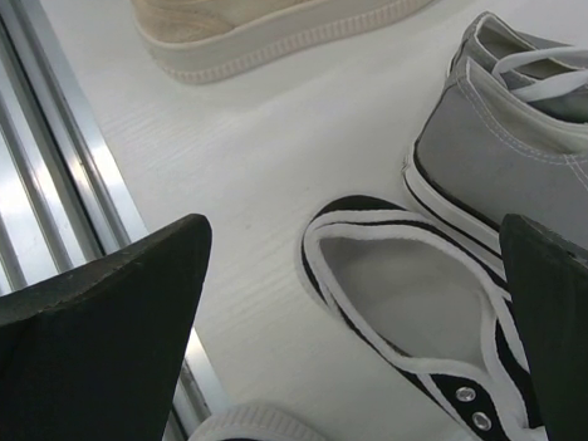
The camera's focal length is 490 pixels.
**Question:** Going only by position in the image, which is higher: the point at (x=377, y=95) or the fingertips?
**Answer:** The point at (x=377, y=95).

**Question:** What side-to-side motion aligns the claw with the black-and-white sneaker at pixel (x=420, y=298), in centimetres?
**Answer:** Right by 3.7 centimeters.

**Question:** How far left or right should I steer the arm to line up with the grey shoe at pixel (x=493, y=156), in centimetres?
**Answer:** Right by 6.9 centimeters.

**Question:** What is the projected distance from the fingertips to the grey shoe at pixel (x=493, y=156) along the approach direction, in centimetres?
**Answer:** 8.4 centimeters.

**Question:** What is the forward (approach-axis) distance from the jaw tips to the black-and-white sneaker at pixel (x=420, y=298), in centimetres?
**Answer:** 4.8 centimeters.

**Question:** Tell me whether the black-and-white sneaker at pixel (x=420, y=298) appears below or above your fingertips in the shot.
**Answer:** Below.

